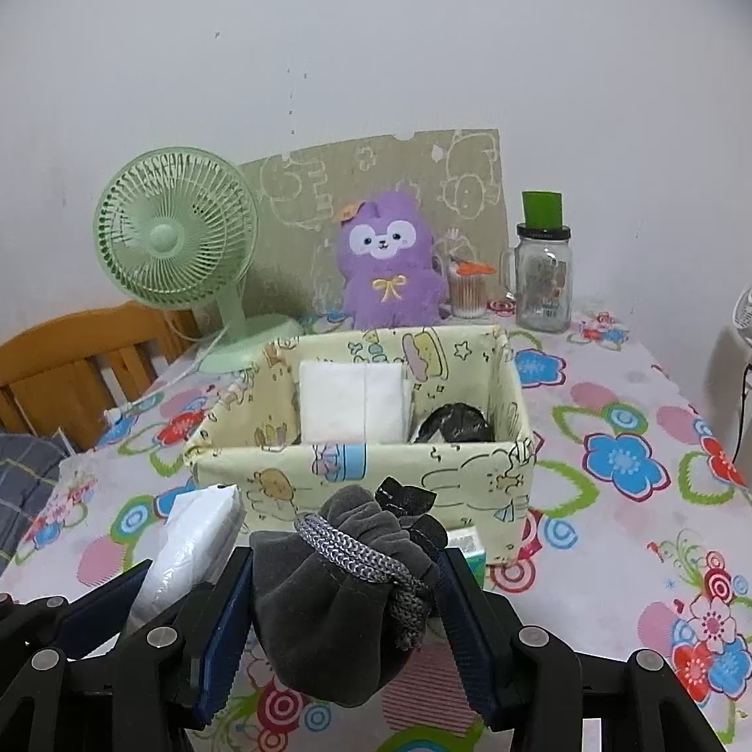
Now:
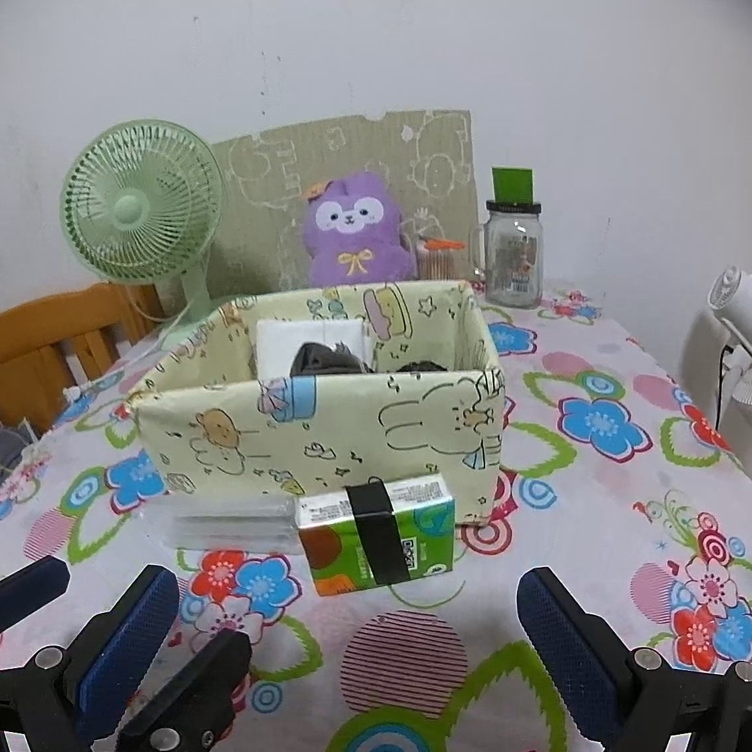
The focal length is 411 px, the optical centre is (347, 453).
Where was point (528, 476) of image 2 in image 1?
[553, 517]
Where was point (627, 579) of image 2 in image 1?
[636, 617]
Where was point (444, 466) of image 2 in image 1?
[478, 520]
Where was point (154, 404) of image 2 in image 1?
[213, 461]
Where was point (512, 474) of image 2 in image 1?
[538, 514]
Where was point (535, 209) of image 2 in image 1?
[565, 234]
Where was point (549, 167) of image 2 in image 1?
[576, 181]
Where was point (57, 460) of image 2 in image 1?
[103, 484]
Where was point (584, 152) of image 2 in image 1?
[611, 169]
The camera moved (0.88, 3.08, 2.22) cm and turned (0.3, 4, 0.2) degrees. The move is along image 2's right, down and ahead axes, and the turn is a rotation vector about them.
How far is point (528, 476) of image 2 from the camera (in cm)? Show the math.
Same point in image 1: (553, 517)
Lens distortion: too large to triangulate
Estimated depth ≈ 25.1 cm
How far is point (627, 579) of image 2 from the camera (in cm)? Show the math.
Same point in image 1: (636, 617)
Lens distortion: too large to triangulate
Estimated depth ≈ 17.8 cm
